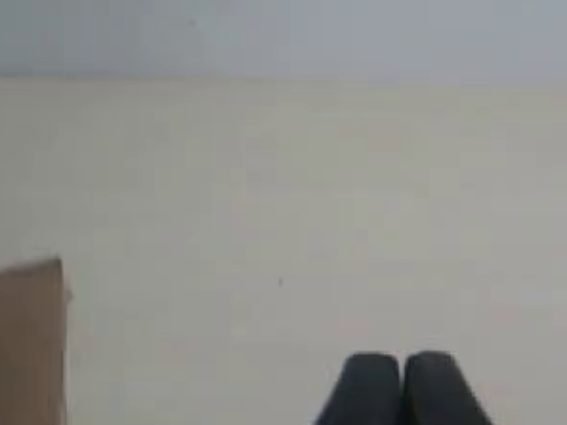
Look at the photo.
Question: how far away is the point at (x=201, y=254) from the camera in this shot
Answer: 50.7 centimetres

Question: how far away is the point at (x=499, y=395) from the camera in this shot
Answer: 41.0 centimetres

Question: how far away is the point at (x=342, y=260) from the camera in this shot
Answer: 50.0 centimetres

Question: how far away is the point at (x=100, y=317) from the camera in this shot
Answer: 46.8 centimetres

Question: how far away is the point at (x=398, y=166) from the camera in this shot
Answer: 58.0 centimetres

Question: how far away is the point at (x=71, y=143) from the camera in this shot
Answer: 61.3 centimetres

